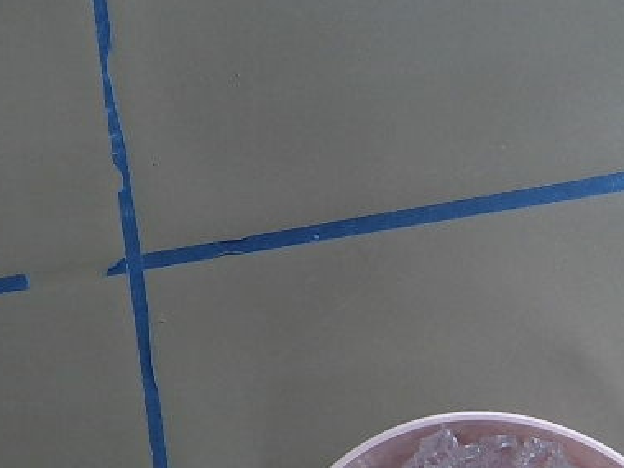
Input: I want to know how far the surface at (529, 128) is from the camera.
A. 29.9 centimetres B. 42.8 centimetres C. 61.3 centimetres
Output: B.
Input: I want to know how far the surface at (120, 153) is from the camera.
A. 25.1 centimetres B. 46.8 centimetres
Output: B.
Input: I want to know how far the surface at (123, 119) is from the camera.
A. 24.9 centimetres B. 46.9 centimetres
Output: B.
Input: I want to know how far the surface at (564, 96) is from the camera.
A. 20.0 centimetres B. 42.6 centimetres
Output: B.
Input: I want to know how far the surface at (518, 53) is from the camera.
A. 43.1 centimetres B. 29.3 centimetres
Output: A.
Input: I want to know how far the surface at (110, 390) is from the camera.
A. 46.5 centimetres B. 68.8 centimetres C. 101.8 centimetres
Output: A.
